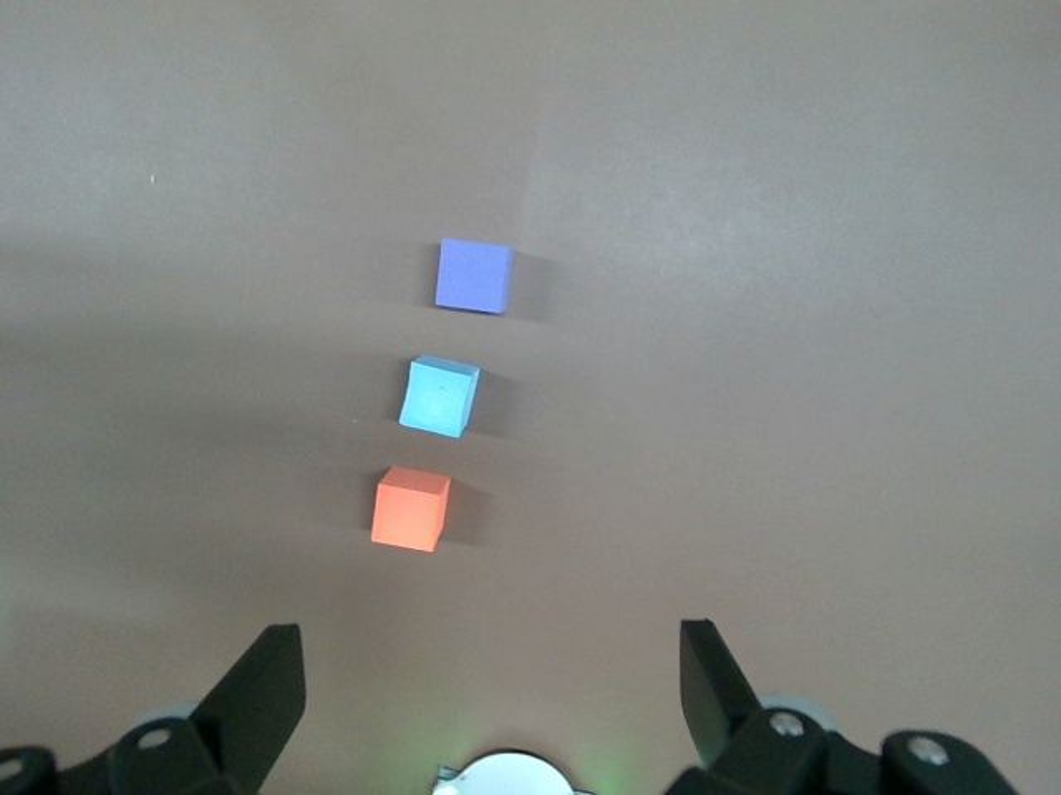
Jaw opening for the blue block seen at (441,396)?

roughly 63 mm

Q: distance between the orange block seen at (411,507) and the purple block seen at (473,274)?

roughly 232 mm

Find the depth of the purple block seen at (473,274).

roughly 574 mm

